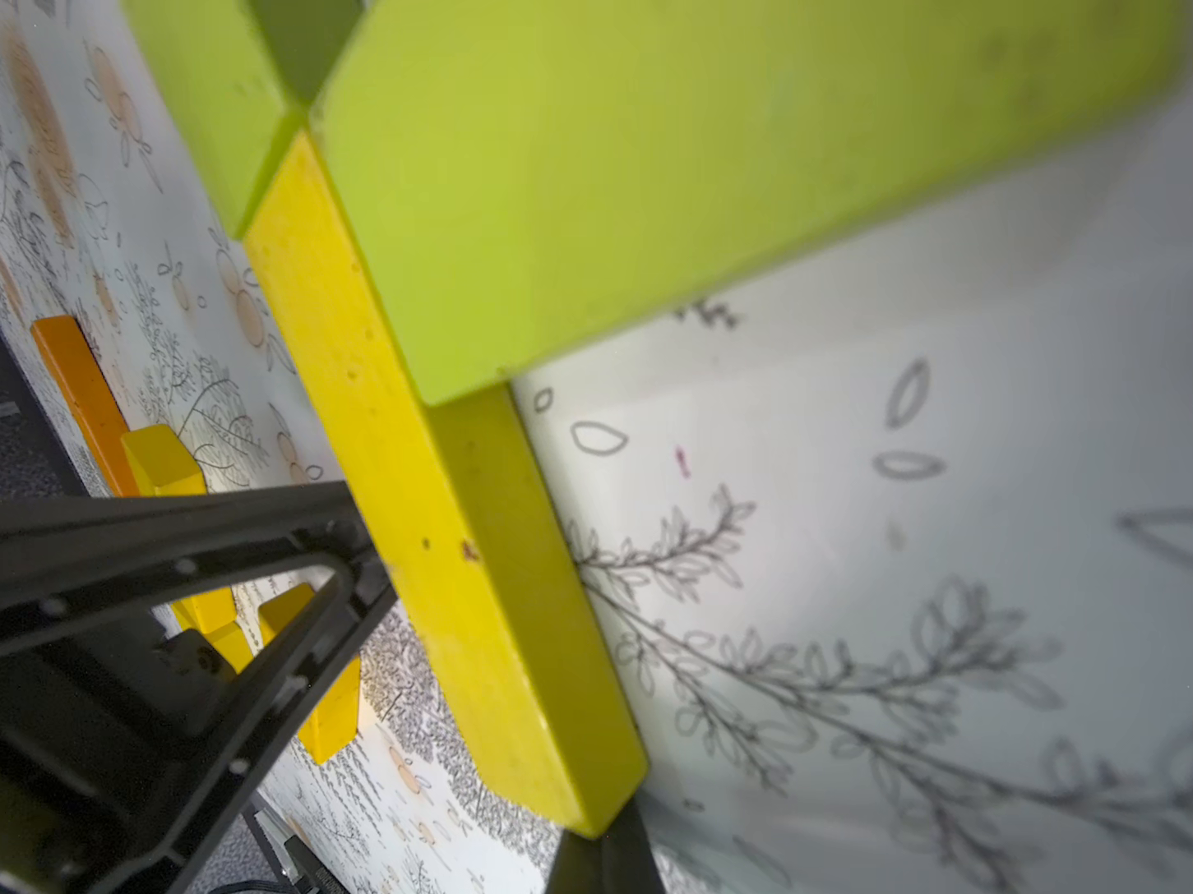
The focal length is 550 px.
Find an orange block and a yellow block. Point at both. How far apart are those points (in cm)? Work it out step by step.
Orange block: at (63, 347), depth ≈ 24.3 cm
Yellow block: at (441, 470), depth ≈ 6.5 cm
Offset in the image plane ≈ 22.4 cm
Depth offset = 24.3 - 6.5 = 17.8 cm
Total distance = √(offset in the image plane² + depth offset²) = √(22.4² + 17.8²) = 28.6 cm
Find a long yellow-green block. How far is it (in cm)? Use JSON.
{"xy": [584, 158], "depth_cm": 3.9}
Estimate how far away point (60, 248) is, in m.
0.215
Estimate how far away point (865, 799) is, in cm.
6.1
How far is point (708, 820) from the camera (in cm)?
8.1
